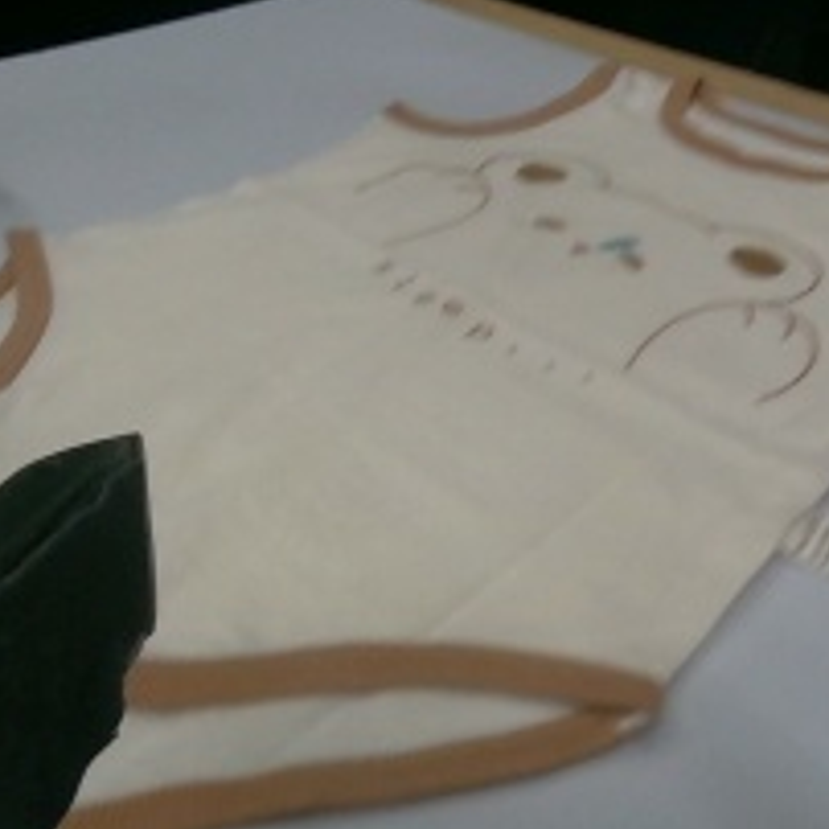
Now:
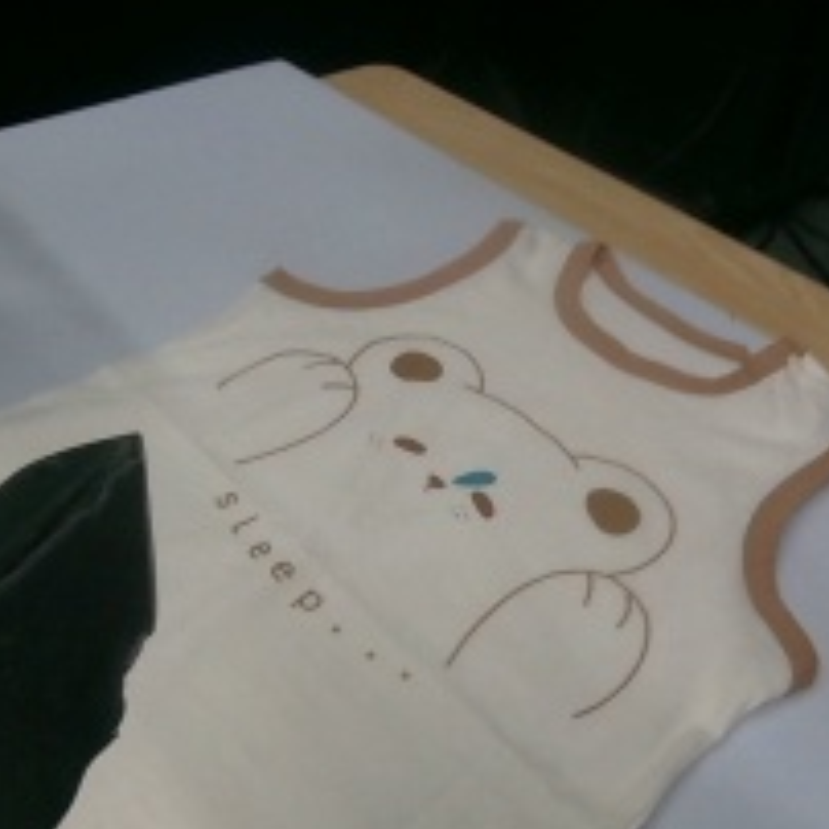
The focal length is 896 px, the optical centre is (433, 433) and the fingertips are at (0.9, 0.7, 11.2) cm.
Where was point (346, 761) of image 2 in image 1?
[547, 436]
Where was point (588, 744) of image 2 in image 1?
[779, 417]
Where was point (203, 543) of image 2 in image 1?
[367, 297]
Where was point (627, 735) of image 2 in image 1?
[816, 407]
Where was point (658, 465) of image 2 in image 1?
[793, 228]
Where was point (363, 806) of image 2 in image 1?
[571, 465]
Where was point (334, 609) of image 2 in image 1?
[506, 336]
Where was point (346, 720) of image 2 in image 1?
[539, 409]
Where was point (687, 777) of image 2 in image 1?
out of view
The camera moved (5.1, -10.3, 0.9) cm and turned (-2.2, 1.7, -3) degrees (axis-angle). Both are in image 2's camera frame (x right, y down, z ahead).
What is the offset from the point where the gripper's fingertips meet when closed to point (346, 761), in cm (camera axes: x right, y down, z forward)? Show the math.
In image 1: (547, 436)
Lens distortion: small
Without the rotation = (547, 436) rotated by (2.2, -1.7, 3) degrees = (521, 407)
Disparity in y = 407 - 761 = -354 px
Pixels from centre = 407 - 433 = -26 px
Depth = (focal length * move down - pixels from centre * move ahead) / disparity = (896 * (-10.3) - (-26) * 0.9) / (-354) = (-9228.8 - (-23.4)) / (-354) = -9205.4 / (-354) = 26.0 cm
Right of the camera = (x - centre x) * depth / focal length = (346 - 433) * 26.0 / 896 = -2.5 cm
Down from the camera = (y - centre y) * depth / focal length = (761 - 433) * 26.0 / 896 = 9.5 cm
From the fingertips = (right, down, depth) - fingertips = (-2.5, 9.5, 26.0) - (0.9, 0.7, 11.2) = (-3.4, 8.8, 14.8) cm
Between the fingers? no
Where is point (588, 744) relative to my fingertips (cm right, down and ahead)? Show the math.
In image 1: (779, 417)
Lens distortion: small
Without the rotation = (779, 417) rotated by (2.2, -1.7, 3) degrees = (750, 400)
Disparity in y = 400 - 744 = -344 px
Pixels from centre = 400 - 433 = -33 px
Depth = (focal length * move down - pixels from centre * move ahead) / disparity = (896 * (-10.3) - (-33) * 0.9) / (-344) = (-9228.8 - (-29.7)) / (-344) = -9199.1 / (-344) = 26.7 cm
Right of the camera = (x - centre x) * depth / focal length = (588 - 433) * 26.7 / 896 = 4.6 cm
Down from the camera = (y - centre y) * depth / focal length = (744 - 433) * 26.7 / 896 = 9.3 cm
From the fingertips = (right, down, depth) - fingertips = (4.6, 9.3, 26.7) - (0.9, 0.7, 11.2) = (3.7, 8.6, 15.5) cm
Between the fingers? no
